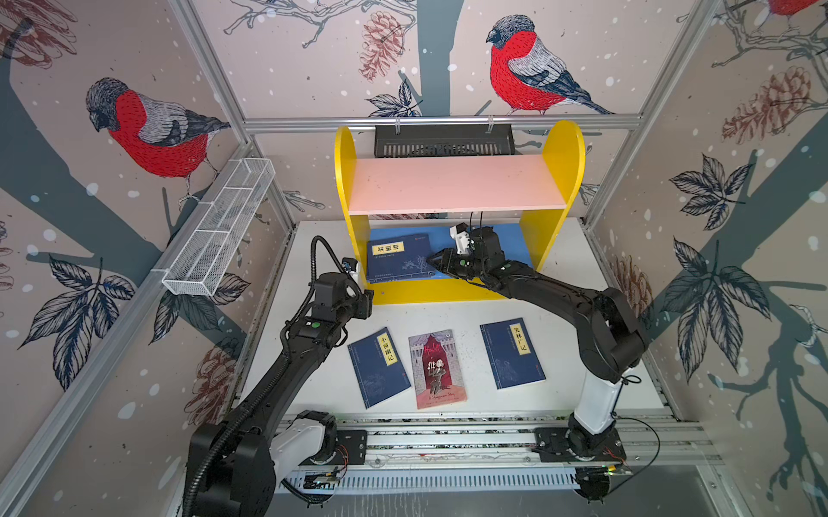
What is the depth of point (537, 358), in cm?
86.7
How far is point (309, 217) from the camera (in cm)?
124.8
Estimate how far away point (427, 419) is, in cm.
80.8
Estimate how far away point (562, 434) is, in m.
0.76
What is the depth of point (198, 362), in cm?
78.2
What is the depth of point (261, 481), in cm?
40.7
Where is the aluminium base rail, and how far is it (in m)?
(454, 442), 0.761 m
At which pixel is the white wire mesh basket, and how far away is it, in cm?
(197, 270), 70.5 cm
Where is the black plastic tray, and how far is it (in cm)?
(402, 144), 95.5 cm
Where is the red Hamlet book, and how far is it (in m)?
(438, 380), 0.839 m
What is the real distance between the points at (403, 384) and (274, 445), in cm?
36.9
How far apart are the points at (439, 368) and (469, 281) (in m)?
0.26
